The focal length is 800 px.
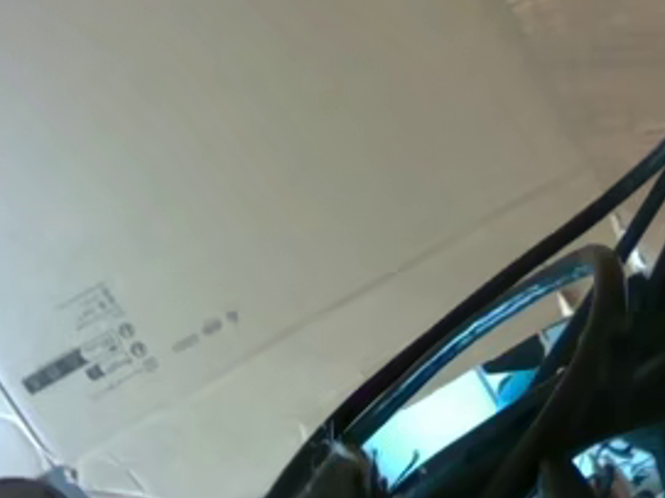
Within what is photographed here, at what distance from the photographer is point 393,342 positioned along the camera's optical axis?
0.991 metres

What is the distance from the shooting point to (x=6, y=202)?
3.149 feet

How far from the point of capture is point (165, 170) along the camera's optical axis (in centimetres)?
93.8

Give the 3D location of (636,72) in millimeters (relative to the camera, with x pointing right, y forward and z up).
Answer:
(236, 584, 137)

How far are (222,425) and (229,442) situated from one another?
0.025 m

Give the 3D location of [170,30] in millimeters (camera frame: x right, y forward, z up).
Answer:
(-170, 886, 236)

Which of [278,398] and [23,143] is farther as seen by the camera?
[278,398]

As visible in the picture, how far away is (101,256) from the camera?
975 mm

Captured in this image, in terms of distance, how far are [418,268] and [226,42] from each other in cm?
33.8

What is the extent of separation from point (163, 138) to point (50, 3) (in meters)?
0.179

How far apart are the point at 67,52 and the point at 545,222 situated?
0.564 metres

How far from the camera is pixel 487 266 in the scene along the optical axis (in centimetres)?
94.9

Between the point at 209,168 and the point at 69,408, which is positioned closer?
the point at 209,168

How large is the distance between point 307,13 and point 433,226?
0.924ft

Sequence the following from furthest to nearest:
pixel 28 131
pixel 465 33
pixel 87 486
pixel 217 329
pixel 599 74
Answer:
pixel 87 486 > pixel 217 329 > pixel 28 131 > pixel 465 33 > pixel 599 74

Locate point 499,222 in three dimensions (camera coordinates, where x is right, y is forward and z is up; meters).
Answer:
(0.200, 0.932, 0.032)

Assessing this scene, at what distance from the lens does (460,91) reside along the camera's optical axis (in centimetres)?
89.2

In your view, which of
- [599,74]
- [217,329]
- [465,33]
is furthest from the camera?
[217,329]

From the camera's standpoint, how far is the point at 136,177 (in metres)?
0.942

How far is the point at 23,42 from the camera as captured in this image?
899mm

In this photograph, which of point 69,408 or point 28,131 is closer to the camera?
point 28,131

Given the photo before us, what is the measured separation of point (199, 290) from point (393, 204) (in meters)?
0.250

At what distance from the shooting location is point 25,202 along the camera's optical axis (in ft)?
3.145
